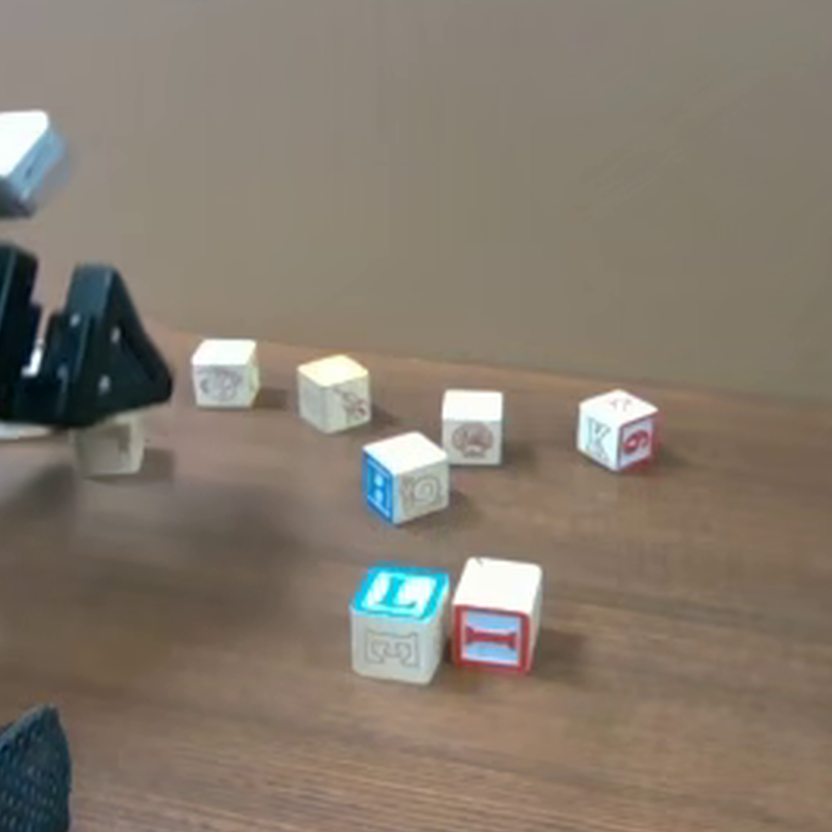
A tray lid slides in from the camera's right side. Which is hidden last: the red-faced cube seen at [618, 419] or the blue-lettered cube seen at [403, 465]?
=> the blue-lettered cube
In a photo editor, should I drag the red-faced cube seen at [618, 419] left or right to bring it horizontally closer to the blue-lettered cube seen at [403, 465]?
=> left
